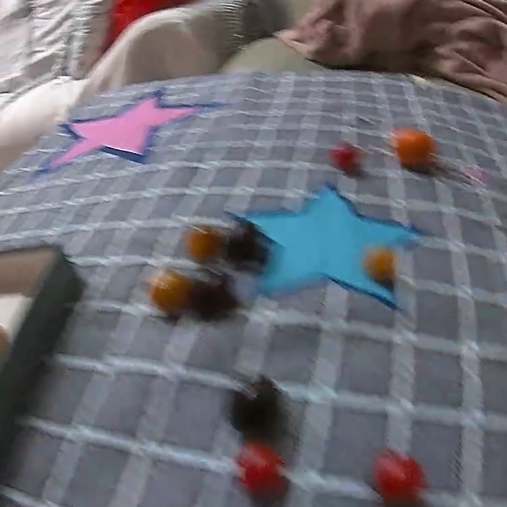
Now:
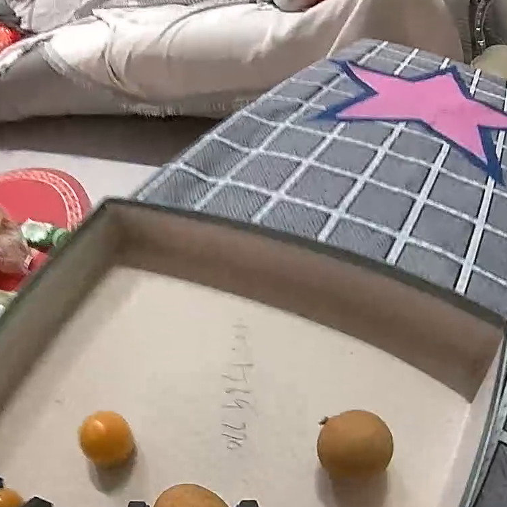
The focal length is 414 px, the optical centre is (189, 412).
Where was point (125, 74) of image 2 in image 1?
out of view
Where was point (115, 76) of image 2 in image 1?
out of view
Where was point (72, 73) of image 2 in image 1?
out of view
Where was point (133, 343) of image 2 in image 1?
out of view
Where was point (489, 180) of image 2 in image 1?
[137, 165]
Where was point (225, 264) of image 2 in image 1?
out of view
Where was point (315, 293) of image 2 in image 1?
out of view
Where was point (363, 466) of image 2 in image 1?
out of view
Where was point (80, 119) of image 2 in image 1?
out of view
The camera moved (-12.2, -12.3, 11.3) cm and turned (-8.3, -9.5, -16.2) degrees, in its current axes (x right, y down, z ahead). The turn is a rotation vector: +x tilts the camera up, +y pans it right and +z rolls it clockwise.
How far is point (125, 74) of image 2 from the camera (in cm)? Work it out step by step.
Same point in image 1: out of view, so can't triangulate
Estimated depth: about 91.6 cm
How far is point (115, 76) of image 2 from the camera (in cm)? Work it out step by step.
Same point in image 1: out of view, so can't triangulate
Estimated depth: about 94.6 cm
